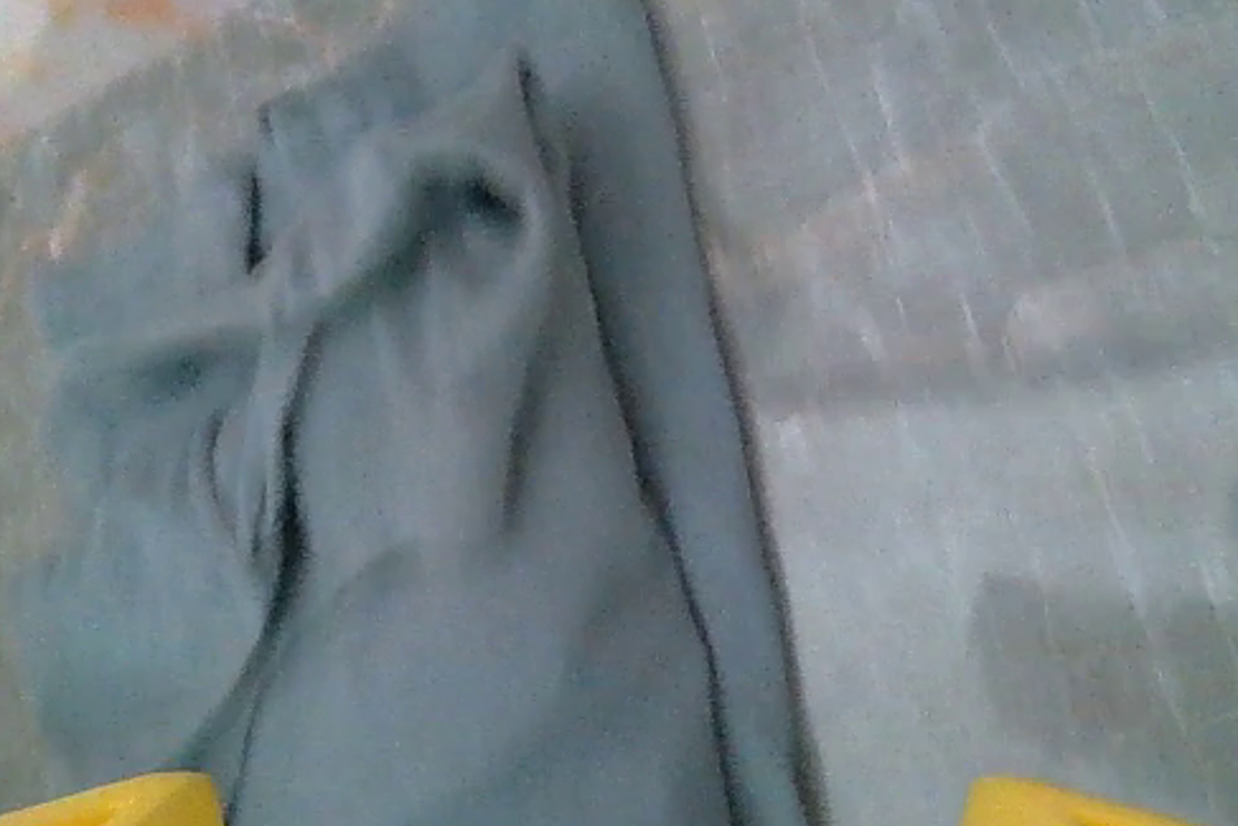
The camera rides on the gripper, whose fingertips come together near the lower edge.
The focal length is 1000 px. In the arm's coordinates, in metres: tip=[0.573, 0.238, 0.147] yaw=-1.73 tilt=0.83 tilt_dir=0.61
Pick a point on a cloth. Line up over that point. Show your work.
Cloth: pixel (410, 565)
Going straight down, the gripper lands at: (971, 684)
Offset right in the picture ≈ -0.112 m
Offset up in the picture ≈ 0.023 m
Picture right, in the arm's axes = (cos(yaw), sin(yaw)) = (cos(-1.73), sin(-1.73)) = (-0.159, -0.987)
Picture up, in the arm's axes = (-sin(yaw), cos(yaw)) = (0.987, -0.159)
Move = offset right × picture right + offset up × picture up = -0.112 × (-0.159, -0.987) + 0.023 × (0.987, -0.159) = (0.041, 0.107) m
Goal = tip + move = (0.573, 0.238) + (0.041, 0.107) = (0.614, 0.345) m
Length of the move = √(0.041² + 0.107²) = 0.115 m
Lined up already (within 0.02 m)? 0.115 ≥ 0.02, so no
